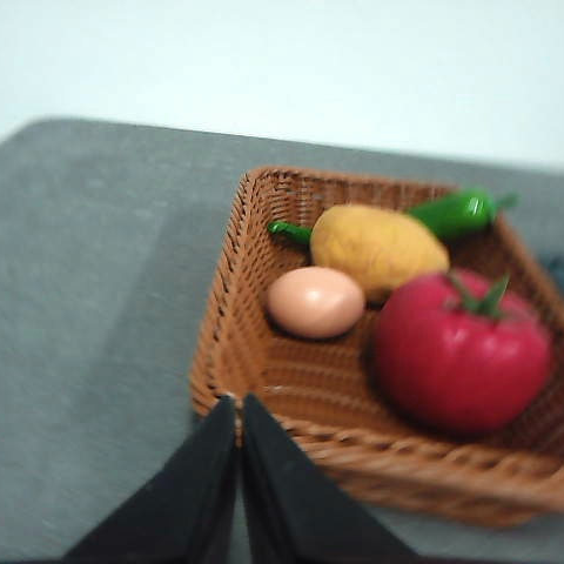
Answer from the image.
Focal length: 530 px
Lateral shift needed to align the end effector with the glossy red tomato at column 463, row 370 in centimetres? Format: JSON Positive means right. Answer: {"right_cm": 10.0}
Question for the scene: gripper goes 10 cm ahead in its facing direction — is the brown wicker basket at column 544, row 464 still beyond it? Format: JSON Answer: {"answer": false}
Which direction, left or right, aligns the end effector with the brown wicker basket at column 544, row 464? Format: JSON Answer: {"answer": "right"}
